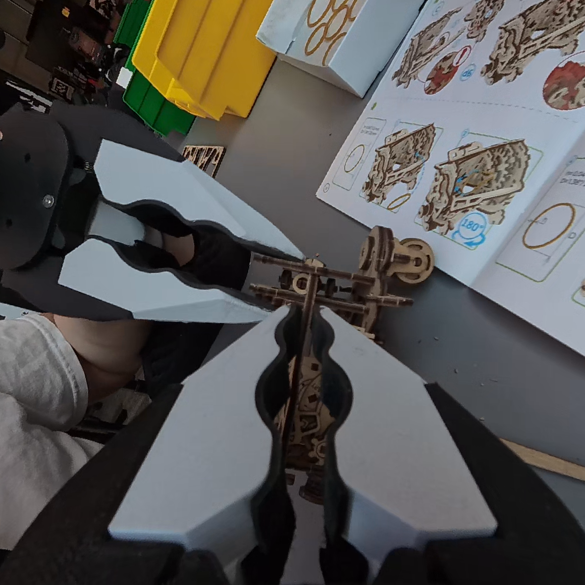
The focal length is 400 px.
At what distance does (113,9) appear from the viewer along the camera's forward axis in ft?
13.092

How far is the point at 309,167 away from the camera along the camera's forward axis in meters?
0.318

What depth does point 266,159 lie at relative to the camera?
1.268 ft

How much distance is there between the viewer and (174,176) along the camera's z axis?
17.5 cm

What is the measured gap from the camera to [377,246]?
174 millimetres

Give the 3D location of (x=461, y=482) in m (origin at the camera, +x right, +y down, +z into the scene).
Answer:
(0.030, 0.034, 0.067)

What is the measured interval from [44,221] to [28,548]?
6.27 inches

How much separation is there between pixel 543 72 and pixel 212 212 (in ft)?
0.476

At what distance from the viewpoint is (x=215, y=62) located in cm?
42.5

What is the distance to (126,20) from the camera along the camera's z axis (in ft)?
4.604

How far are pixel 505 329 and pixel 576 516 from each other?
0.067m

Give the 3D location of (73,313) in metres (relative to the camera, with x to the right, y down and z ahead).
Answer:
(-0.096, 0.011, 0.180)

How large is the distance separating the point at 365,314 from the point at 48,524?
12.0cm

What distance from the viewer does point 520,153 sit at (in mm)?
166

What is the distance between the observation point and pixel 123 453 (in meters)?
0.076

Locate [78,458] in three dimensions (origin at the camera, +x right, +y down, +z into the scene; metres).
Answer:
(-0.187, 0.147, 0.340)
